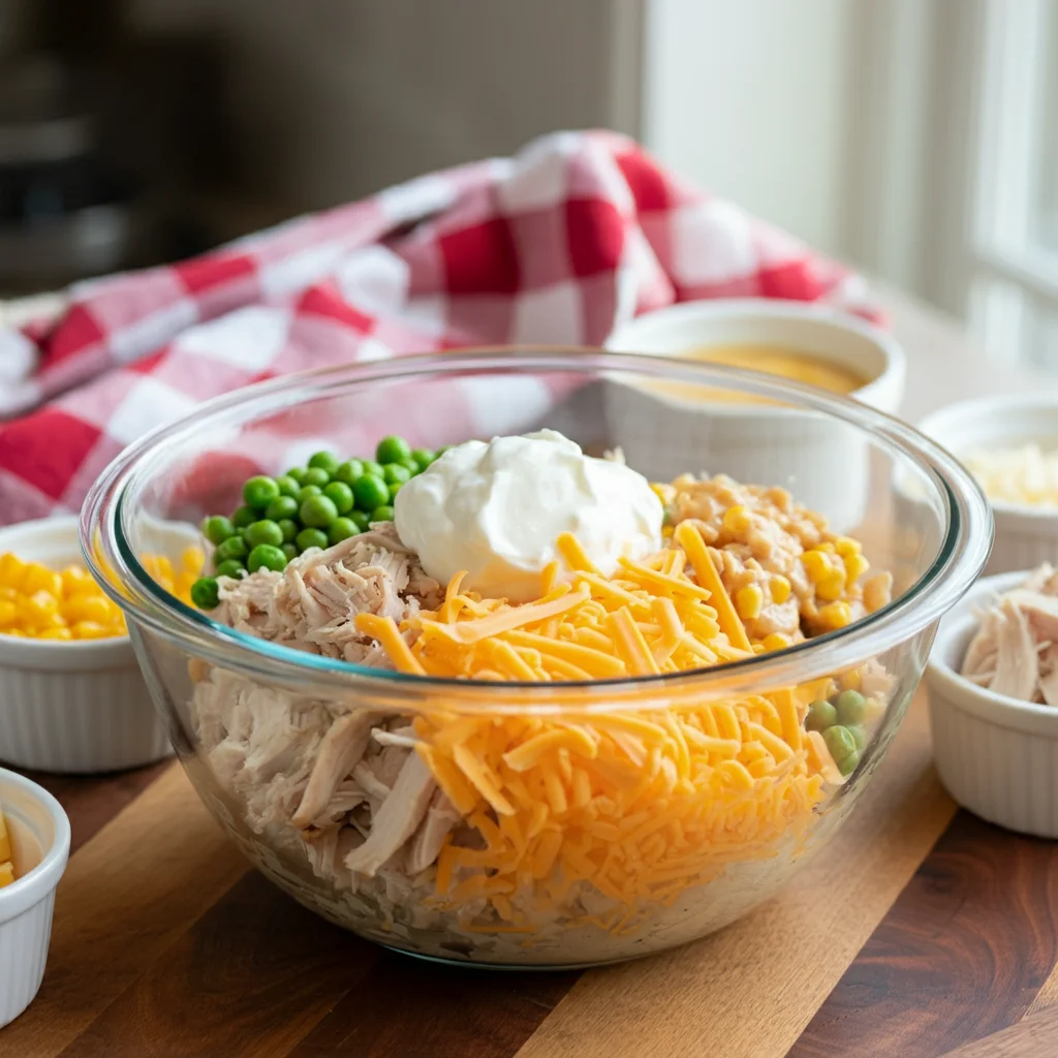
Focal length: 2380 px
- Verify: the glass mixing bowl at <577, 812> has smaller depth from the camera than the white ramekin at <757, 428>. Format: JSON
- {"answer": true}
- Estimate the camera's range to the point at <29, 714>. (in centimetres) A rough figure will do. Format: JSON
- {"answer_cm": 71}
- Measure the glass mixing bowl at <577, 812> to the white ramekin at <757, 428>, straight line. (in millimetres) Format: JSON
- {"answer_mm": 228}
